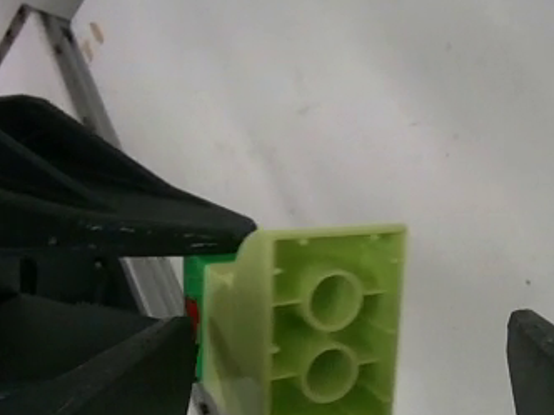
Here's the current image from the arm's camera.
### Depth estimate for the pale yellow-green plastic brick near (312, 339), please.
~139 mm.

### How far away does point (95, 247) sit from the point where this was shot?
~162 mm.

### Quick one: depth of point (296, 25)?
~440 mm.

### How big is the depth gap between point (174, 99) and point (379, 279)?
~384 mm.

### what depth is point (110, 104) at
~586 mm.

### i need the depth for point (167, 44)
~537 mm.

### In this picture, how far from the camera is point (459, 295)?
~330 mm.

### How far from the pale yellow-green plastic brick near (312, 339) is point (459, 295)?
~211 mm.

